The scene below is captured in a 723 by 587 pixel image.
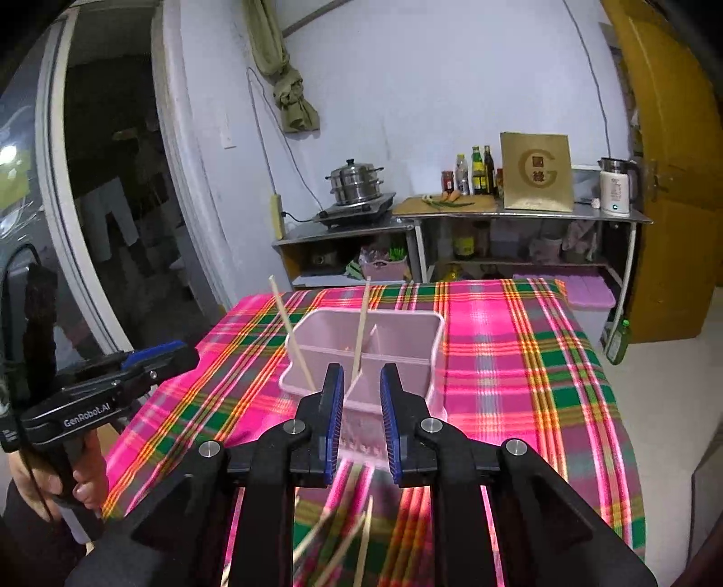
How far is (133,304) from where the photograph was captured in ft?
7.456

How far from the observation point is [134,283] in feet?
7.468

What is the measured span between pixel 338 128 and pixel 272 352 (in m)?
1.453

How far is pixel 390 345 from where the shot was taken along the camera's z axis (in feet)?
0.949

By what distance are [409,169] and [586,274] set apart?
3.739 ft

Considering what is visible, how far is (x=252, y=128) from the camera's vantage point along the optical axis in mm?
1155

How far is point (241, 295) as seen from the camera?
1.276m

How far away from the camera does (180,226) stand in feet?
5.176

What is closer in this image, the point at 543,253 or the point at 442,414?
the point at 442,414

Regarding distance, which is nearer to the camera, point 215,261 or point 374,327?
point 374,327

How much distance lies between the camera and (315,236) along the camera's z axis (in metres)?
1.288

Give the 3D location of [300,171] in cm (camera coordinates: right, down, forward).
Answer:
(-35.8, -79.4, 152.2)

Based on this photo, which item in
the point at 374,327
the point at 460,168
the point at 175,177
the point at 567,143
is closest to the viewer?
the point at 374,327

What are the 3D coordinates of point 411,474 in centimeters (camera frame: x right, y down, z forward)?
(1.4, 4.6, 6.4)

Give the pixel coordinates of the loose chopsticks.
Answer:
(348,542)

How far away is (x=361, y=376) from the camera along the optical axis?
258 mm

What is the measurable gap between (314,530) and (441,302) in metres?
0.444

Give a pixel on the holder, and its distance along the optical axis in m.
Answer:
[407,334], 0.275 m

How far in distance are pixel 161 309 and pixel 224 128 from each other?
7.986 feet
